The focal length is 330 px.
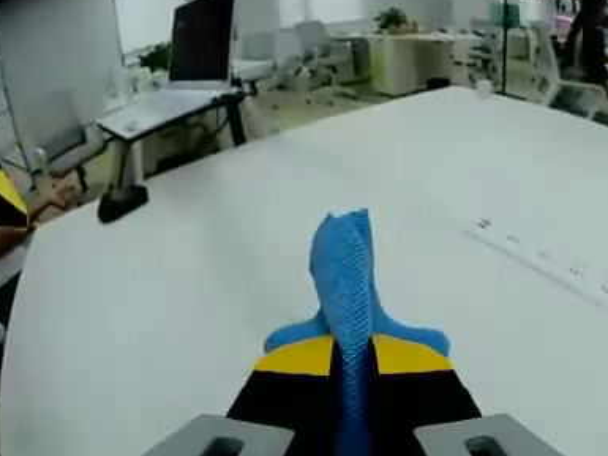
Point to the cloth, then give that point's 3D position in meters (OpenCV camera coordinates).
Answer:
(345, 292), at (0.015, 0.024, 0.122)

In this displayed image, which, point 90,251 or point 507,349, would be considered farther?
point 90,251

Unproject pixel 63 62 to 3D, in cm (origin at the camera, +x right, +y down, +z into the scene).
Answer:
(-325.1, -200.7, 313.4)

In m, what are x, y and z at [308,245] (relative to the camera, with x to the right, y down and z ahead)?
(0.005, 0.020, 0.377)

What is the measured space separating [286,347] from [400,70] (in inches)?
153.28

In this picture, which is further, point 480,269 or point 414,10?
point 414,10

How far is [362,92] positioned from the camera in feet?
12.318

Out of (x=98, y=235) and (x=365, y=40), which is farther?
(x=365, y=40)

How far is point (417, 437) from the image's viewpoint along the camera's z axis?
54mm

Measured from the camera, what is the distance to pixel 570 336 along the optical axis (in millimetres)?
204

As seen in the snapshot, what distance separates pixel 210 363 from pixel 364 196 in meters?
0.293

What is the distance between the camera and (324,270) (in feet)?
0.430

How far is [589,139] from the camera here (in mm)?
489

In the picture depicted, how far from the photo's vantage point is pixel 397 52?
10.631ft

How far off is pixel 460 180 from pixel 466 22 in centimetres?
586.7

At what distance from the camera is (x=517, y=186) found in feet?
1.310

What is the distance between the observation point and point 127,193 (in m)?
0.513

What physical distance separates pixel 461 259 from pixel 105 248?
465 millimetres

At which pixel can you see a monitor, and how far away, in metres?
(199,38), 0.679 metres
